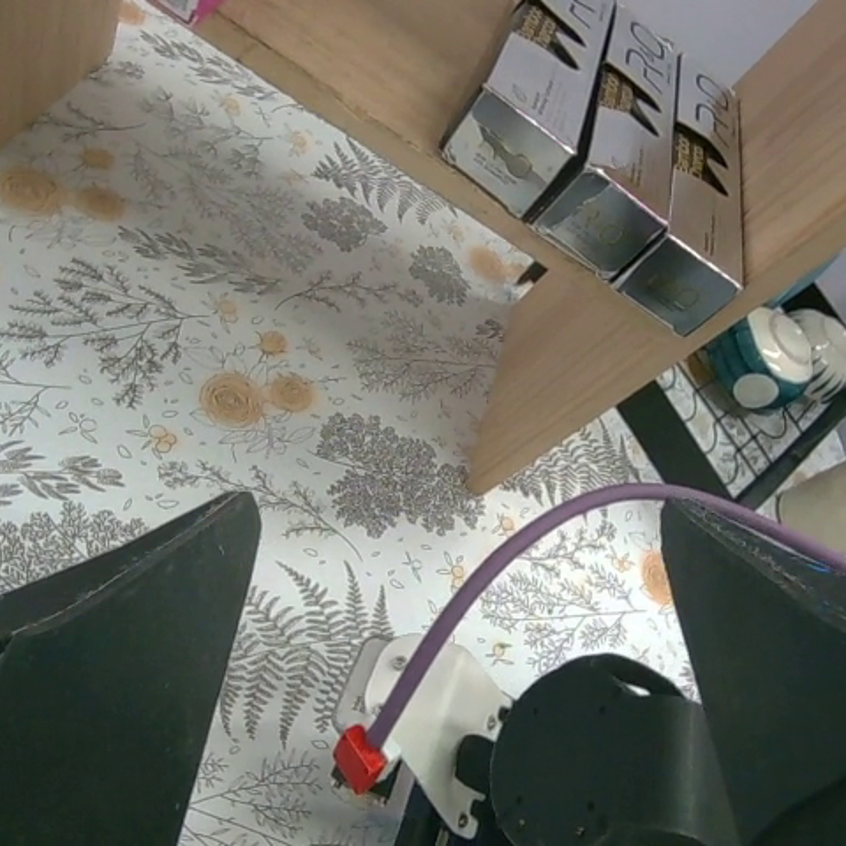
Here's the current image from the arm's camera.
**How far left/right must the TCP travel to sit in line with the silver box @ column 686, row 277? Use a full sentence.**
The arm's lateral step to align the jaws with the silver box @ column 686, row 277 is 101 mm to the right.

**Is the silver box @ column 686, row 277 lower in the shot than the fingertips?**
No.

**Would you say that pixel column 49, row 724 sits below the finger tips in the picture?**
Yes.

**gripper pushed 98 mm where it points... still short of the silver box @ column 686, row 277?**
yes

